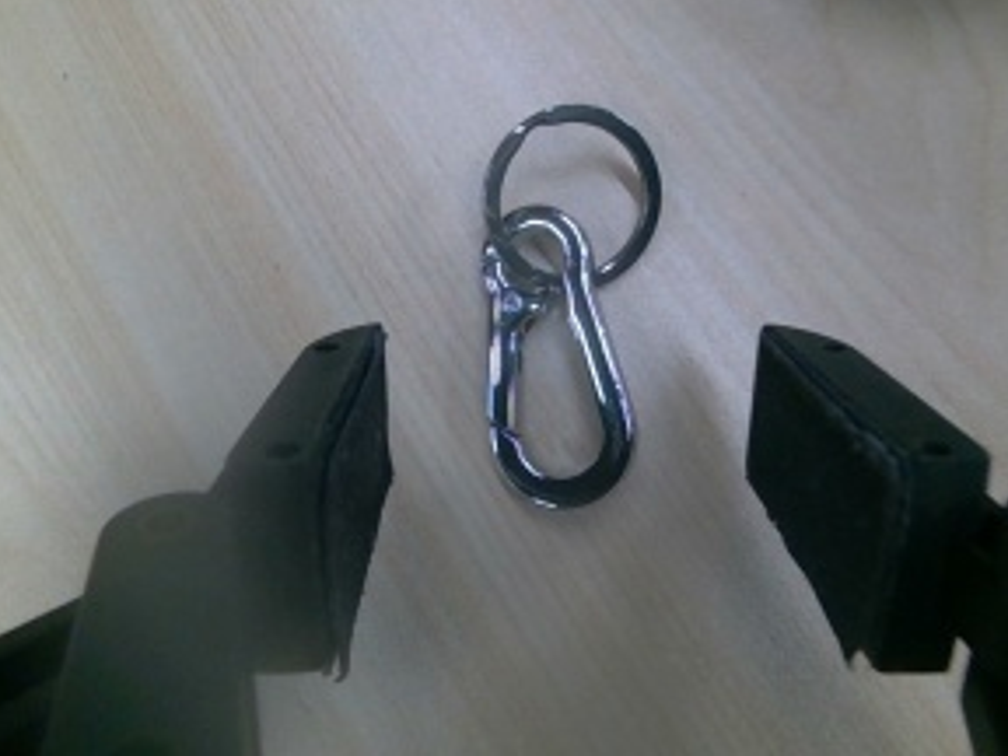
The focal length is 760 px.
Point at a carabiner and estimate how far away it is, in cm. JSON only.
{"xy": [523, 292], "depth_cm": 12.9}
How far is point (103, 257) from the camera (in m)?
0.134
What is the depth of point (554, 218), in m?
0.129
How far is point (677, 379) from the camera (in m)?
0.128
